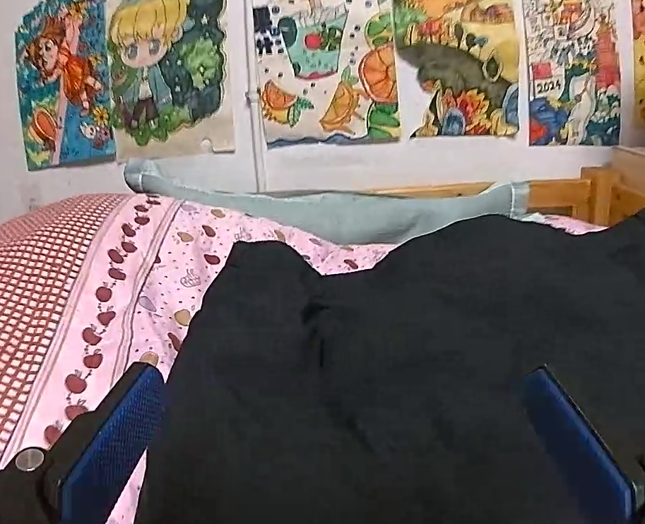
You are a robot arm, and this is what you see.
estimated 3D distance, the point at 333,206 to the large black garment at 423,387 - 525 mm
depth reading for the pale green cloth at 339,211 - 720 mm
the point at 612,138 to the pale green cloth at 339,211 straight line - 658 mm
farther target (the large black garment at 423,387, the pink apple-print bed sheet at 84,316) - the pink apple-print bed sheet
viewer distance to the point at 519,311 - 251 mm
